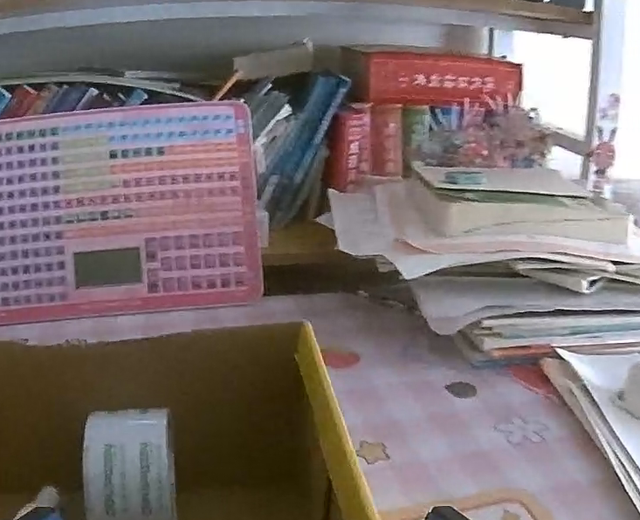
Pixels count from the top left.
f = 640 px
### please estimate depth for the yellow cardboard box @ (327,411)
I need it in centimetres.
30.0cm

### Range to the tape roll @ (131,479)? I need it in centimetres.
30.6cm

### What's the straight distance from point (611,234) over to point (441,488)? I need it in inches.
13.3in

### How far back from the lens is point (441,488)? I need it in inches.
16.4in

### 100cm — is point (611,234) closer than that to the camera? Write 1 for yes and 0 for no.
1

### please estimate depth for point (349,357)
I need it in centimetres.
58.0cm

